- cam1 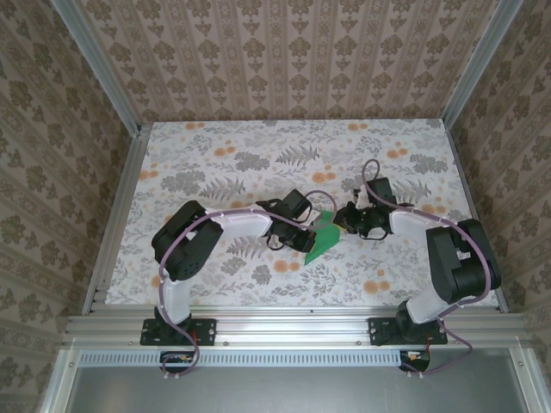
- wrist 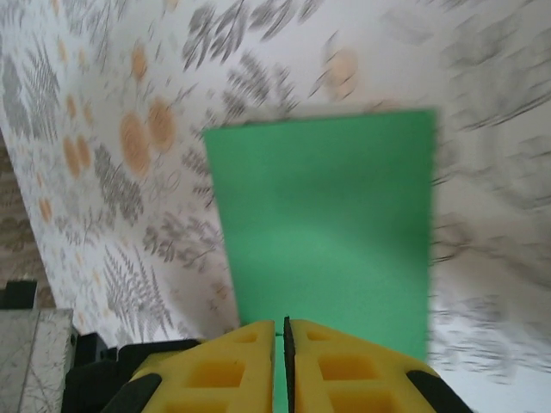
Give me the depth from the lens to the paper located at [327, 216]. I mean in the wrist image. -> 12.1 cm.
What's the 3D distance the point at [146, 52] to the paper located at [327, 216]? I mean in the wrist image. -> 13.6 cm.
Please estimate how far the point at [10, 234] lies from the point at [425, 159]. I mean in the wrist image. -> 78.1 cm.
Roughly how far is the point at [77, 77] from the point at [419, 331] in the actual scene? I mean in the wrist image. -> 28.8 cm.
